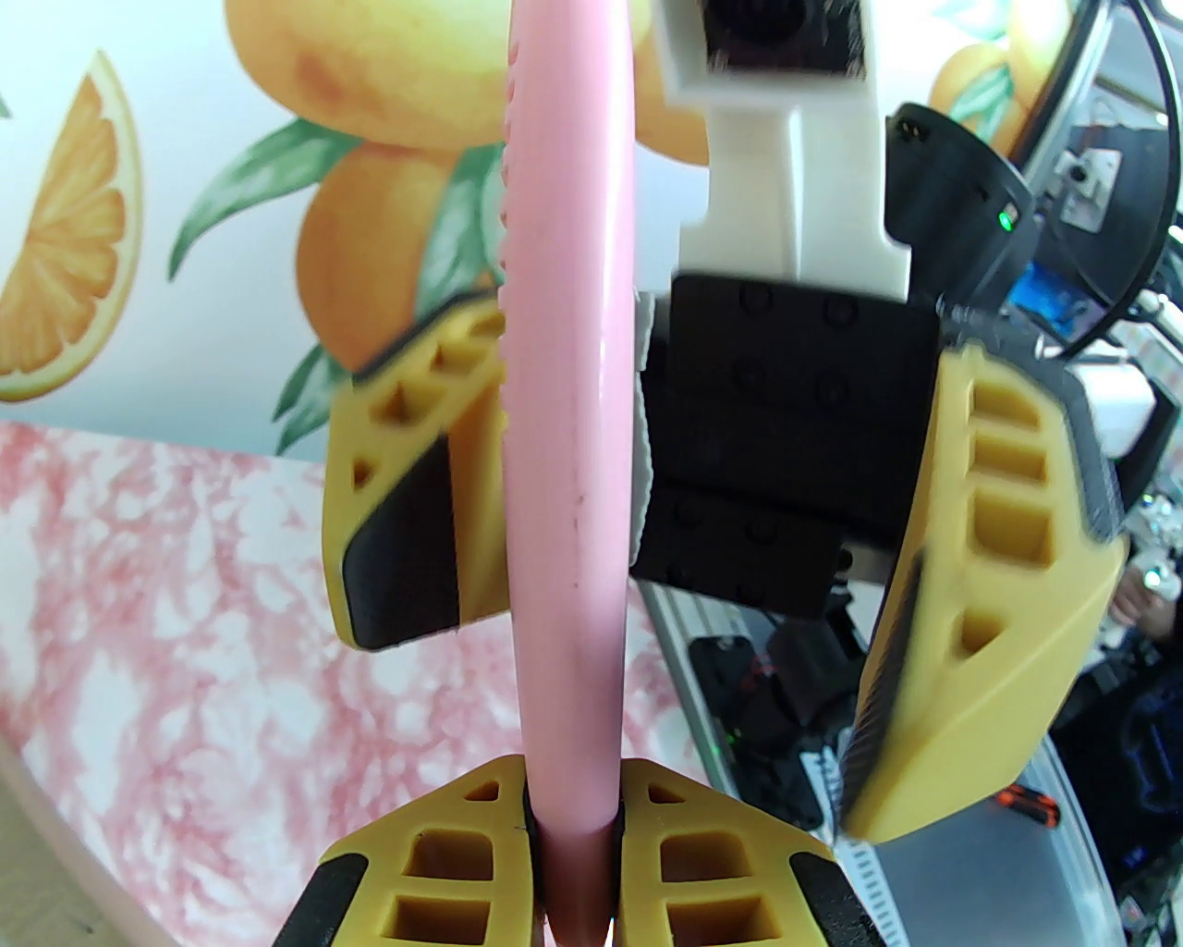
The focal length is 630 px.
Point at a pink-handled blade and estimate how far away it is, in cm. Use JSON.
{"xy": [568, 113], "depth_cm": 5.0}
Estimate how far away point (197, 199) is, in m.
0.37
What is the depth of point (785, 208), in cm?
10.8
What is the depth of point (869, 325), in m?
0.10
